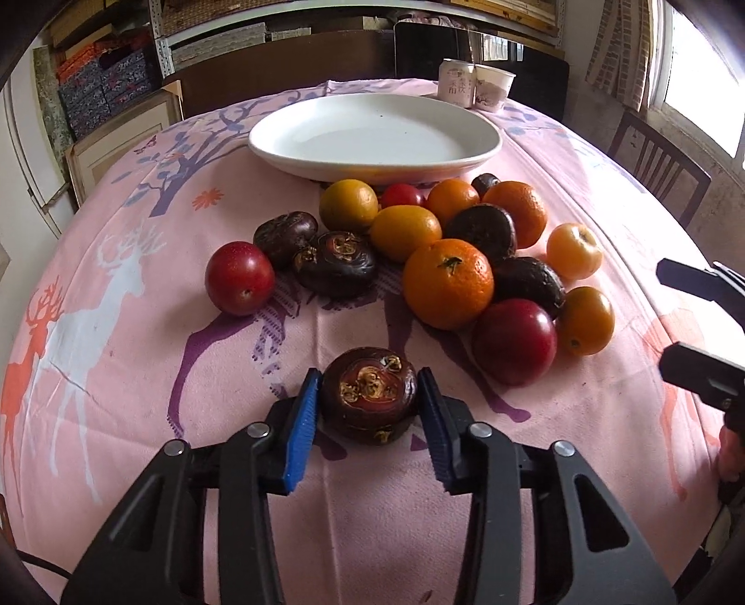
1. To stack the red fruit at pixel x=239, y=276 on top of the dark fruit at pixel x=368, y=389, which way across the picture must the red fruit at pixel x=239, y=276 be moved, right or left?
Right
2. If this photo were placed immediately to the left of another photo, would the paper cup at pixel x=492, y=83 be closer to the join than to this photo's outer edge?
Yes
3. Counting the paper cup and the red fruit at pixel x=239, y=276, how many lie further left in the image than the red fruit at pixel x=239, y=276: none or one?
None
